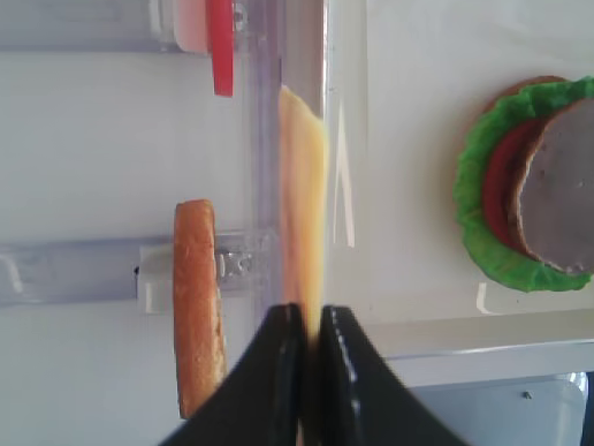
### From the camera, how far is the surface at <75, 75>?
0.272 meters

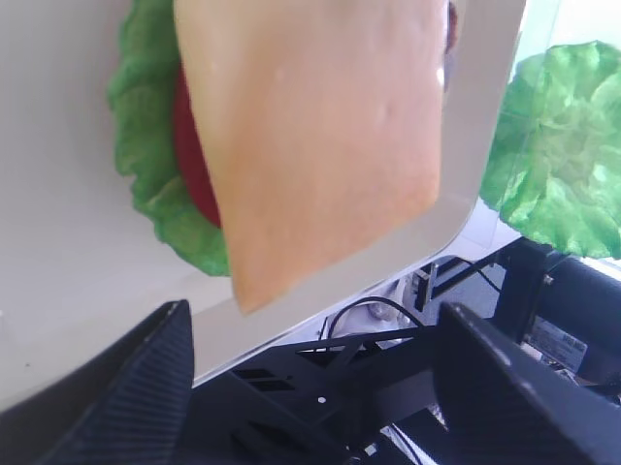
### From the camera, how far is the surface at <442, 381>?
0.119 meters

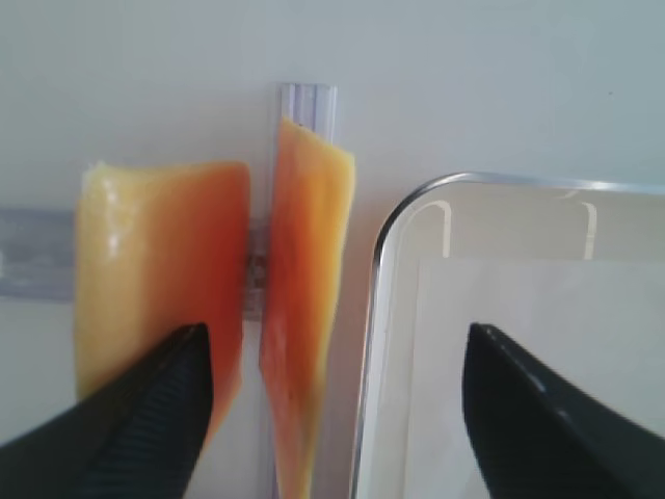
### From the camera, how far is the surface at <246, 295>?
0.190 meters

